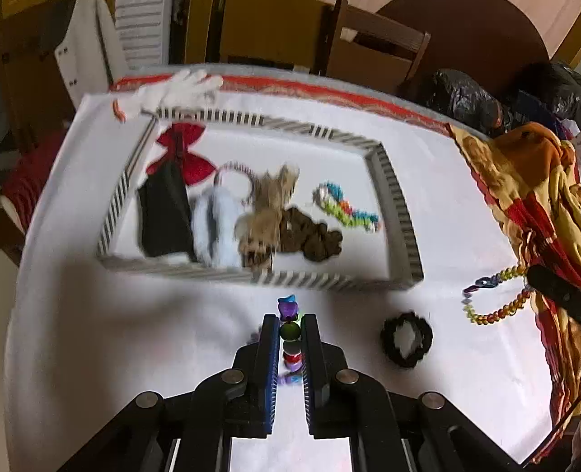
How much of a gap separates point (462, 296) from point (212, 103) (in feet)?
1.56

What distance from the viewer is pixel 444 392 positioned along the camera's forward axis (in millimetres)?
246

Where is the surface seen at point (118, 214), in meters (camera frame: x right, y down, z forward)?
(-0.175, -0.024, 0.244)

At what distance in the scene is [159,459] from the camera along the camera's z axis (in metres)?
0.05

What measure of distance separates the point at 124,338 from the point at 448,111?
101.7cm

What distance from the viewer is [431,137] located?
21.18 inches

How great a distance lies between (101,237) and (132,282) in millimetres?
53

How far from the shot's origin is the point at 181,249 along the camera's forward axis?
0.779 feet

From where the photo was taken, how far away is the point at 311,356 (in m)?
0.08

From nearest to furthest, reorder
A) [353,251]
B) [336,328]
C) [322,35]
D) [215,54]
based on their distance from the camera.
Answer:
[336,328], [353,251], [322,35], [215,54]

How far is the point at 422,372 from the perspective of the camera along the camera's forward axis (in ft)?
0.83

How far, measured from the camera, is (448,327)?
0.963ft

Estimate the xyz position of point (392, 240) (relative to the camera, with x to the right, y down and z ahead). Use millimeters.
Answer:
(127, 5, 331)

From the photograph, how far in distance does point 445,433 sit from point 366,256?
0.896ft

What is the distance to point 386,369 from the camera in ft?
0.81

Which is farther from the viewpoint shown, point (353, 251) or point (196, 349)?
point (353, 251)

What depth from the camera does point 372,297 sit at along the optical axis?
289 mm

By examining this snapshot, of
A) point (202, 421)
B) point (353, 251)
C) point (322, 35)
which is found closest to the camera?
point (202, 421)

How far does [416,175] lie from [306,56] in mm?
680

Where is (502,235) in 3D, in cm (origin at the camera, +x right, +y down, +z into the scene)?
(42.2, -0.8, 43.5)

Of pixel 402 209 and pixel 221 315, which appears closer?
pixel 221 315

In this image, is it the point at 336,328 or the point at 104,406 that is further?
the point at 336,328

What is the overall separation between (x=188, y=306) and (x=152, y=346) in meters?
0.05
